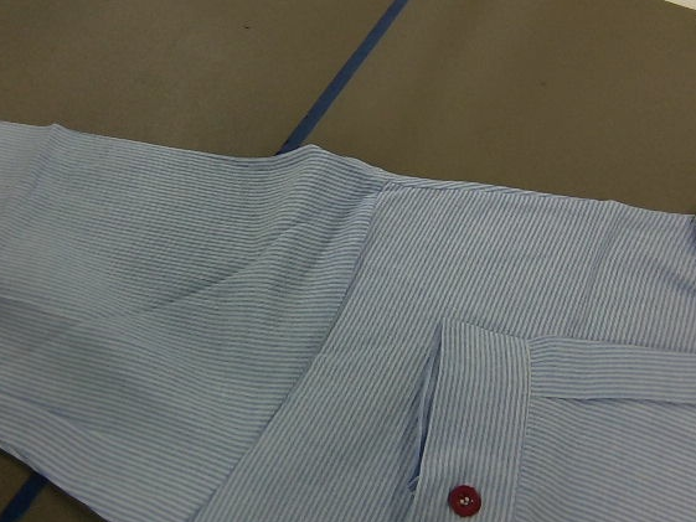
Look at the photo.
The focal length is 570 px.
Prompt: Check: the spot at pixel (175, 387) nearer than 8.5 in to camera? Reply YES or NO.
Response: NO

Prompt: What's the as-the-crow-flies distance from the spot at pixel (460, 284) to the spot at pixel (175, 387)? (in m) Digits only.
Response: 0.155

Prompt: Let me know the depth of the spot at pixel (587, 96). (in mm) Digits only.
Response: 368

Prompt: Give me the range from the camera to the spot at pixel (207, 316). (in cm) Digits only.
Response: 30.1

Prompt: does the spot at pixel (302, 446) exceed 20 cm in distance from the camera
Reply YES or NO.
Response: YES

